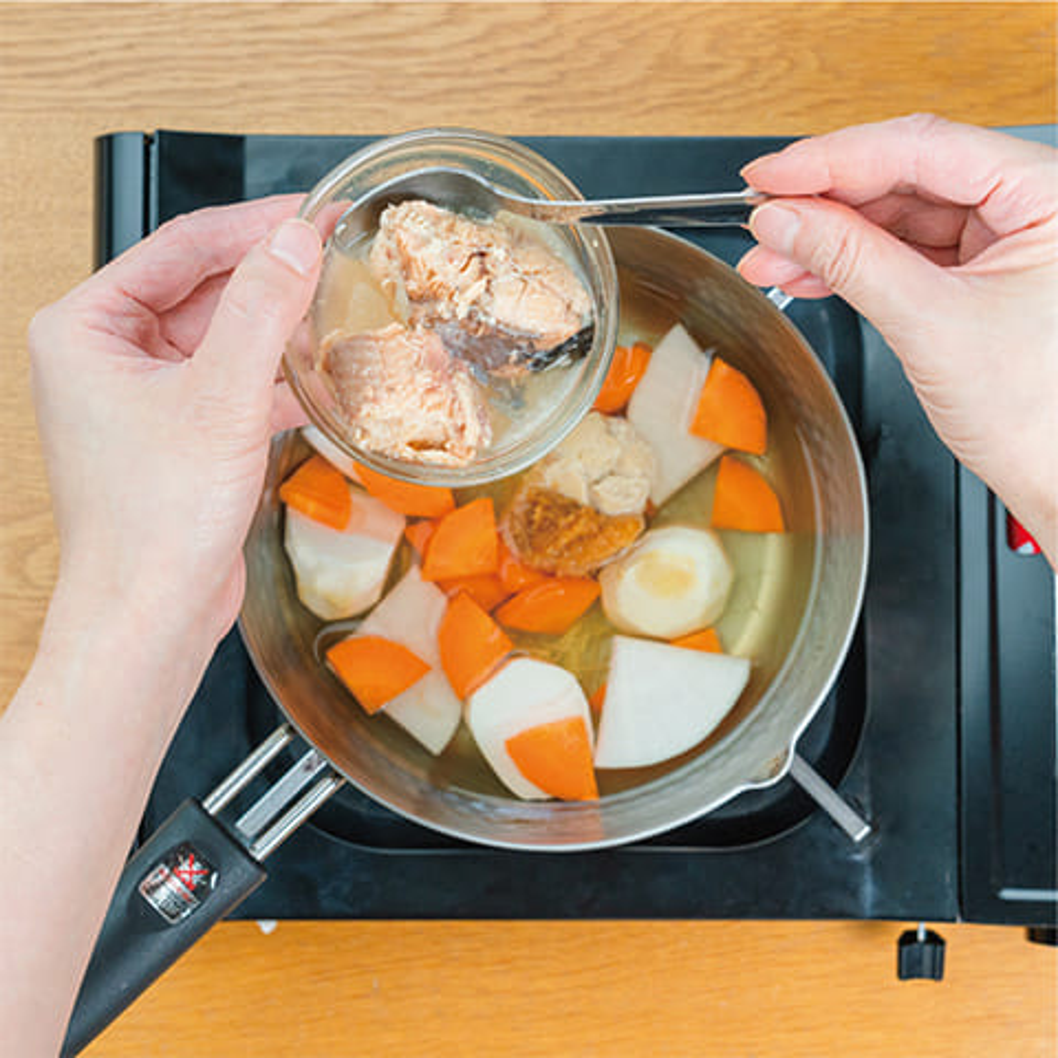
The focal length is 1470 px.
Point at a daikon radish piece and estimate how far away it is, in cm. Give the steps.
Pixel: (419, 638)
Edges: (408, 569), (435, 754)
Span in the image = sqrt((435 - 408)**2 + (754 - 569)**2) = 187 px
Physical span ~ 6.0 cm
Depth = focal length * physical span / span in the image = 1470 * 6.0 / 187 = 47.2 cm
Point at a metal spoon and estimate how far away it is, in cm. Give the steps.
Pixel: (543, 208)
Edges: (353, 203), (759, 203)
Span in the image = 759 - 353 = 406 px
Physical span ~ 11.9 cm
Depth = focal length * physical span / span in the image = 1470 * 11.9 / 406 = 43.1 cm
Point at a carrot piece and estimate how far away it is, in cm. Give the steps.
Pixel: (549, 605)
Edges: (499, 620), (598, 589)
Span in the image = sqrt((598 - 499)**2 + (620 - 589)**2) = 104 px
Physical span ~ 3.4 cm
Depth = focal length * physical span / span in the image = 1470 * 3.4 / 104 = 48.1 cm
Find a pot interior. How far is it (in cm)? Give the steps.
Pixel: (752, 624)
Edges: (369, 792), (845, 422)
Span in the image = sqrt((845 - 369)**2 + (792 - 422)**2) = 603 px
Physical span ~ 19.1 cm
Depth = focal length * physical span / span in the image = 1470 * 19.1 / 603 = 46.6 cm
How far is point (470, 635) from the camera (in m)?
0.471
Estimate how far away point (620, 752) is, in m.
0.470
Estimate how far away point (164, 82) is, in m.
0.507
